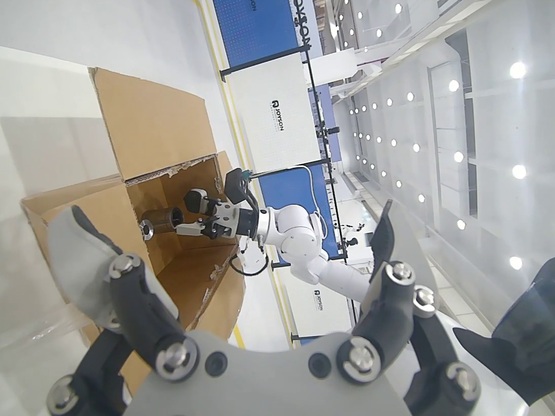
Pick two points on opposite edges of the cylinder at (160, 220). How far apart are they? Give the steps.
Actual size ≈ 5.1 cm
Opposite edges: (157, 209), (165, 232)
Size in the image = √((165 − 157)² + (232 − 209)²) = 24 px
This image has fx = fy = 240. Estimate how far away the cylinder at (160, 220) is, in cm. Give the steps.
Depth = focal length × actual size ÷ size in the image = 240 × 5.1 ÷ 24 = 51.0 cm
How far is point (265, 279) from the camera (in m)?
3.43
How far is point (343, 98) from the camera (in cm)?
728.6
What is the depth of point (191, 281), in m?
0.46
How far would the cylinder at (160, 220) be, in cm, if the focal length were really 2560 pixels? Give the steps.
Depth = focal length × actual size ÷ size in the image = 2560 × 5.1 ÷ 24 = 544.0 cm
